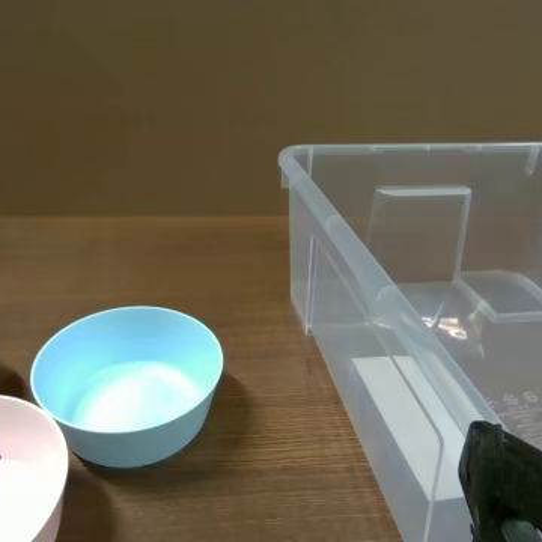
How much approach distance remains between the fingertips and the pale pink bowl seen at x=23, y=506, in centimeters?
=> approximately 11.0 cm
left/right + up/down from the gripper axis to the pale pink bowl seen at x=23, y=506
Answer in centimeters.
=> left by 11.2 cm and down by 15.8 cm
